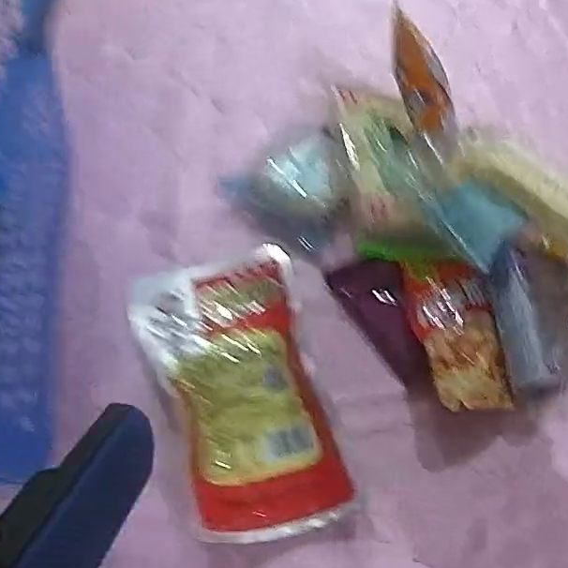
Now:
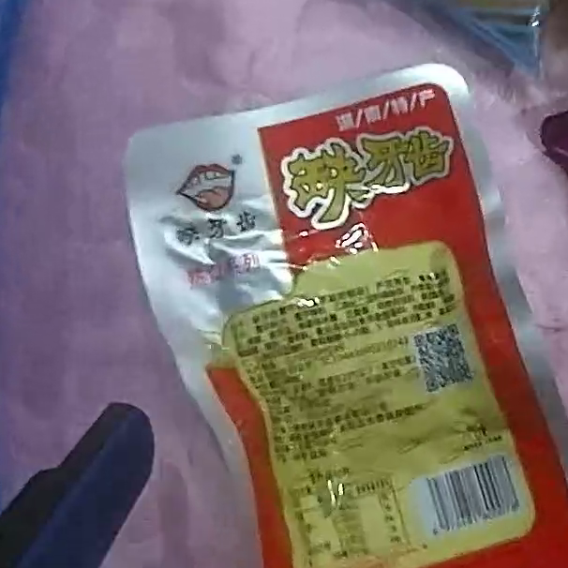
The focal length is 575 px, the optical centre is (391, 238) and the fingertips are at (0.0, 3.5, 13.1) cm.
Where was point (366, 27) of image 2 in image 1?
[244, 229]
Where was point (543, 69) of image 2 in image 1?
[334, 245]
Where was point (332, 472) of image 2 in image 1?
[224, 429]
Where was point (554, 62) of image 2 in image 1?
[340, 241]
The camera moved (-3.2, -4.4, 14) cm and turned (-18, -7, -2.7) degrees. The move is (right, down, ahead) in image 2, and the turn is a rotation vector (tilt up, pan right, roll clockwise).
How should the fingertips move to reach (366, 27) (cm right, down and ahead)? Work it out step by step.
Match in image 1: (244, 229)
Lens distortion: too large to triangulate
Estimated depth ≈ 13.6 cm
Right of the camera ≈ -0.6 cm
Down from the camera ≈ -5.2 cm
From the fingertips = (right, down, depth) - fingertips = (-0.6, -5.2, 13.6) - (0.0, 3.5, 13.1) = (-0.6, -8.7, 0.5) cm
If I closed now, would that point be between the fingertips? no
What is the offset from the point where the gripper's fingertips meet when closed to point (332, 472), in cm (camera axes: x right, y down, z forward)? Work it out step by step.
Match in image 1: (224, 429)
Lens distortion: large, but it mostly cancels out here
Corrected for the turn = (224, 429) rotated by (18, 7, 2.7) degrees = (301, 233)
Shift in y = 233 - 472 = -239 px
Pixels from centre = 233 - 238 = -5 px
Depth = (focal length * move down - pixels from centre * move ahead) / shift = (575 * (-4.4) - (-5) * 14) / (-239) = (-2530 - (-70)) / (-239) = -2460 / (-239) = 10.3 cm
Right of the camera ≈ -1.1 cm
Down from the camera ≈ 4.5 cm
From the fingertips = (right, down, depth) - fingertips = (-1.1, 4.5, 10.3) - (0.0, 3.5, 13.1) = (-1.1, 1.0, -2.8) cm
If I closed now, would that point be between the fingertips? maybe
